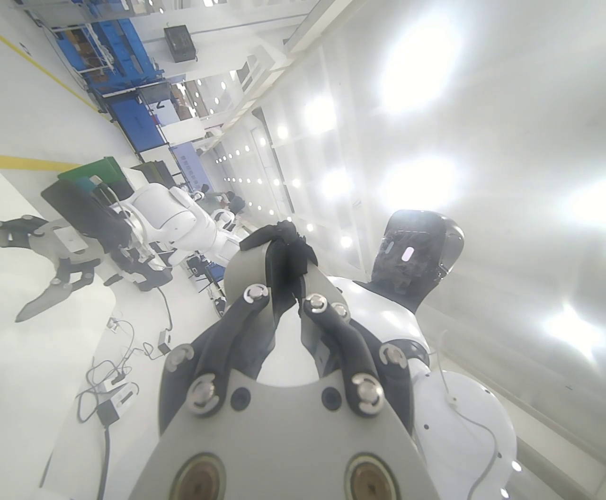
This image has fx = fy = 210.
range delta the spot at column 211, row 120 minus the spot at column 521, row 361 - 14.5 feet
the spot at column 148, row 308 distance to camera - 8.2 feet
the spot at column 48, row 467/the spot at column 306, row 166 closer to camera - the spot at column 48, row 467
